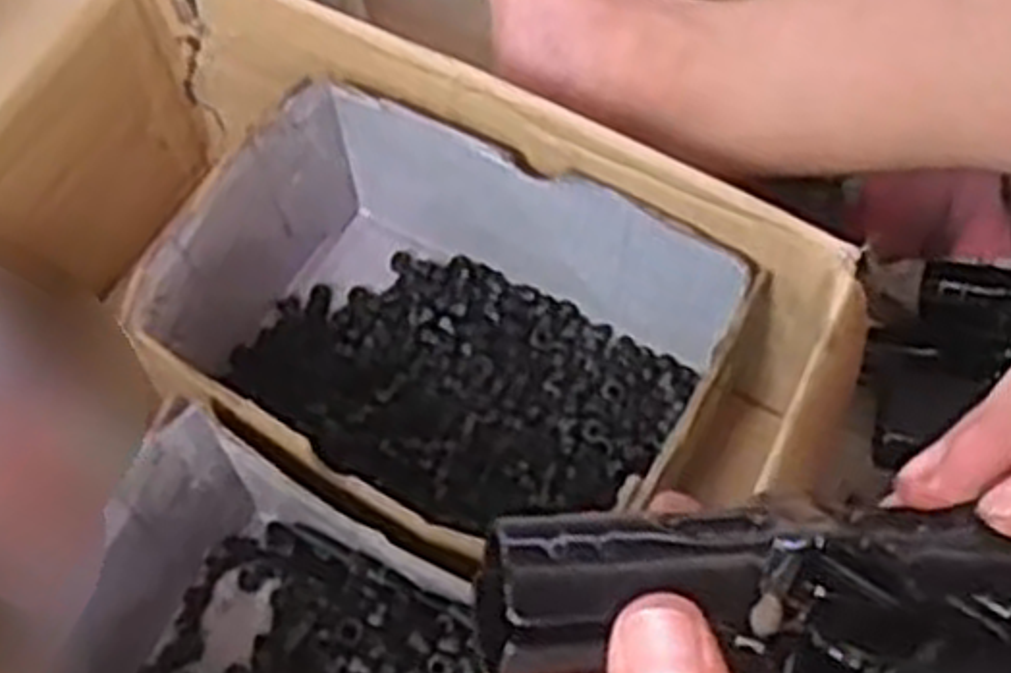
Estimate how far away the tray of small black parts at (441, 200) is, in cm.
55.9
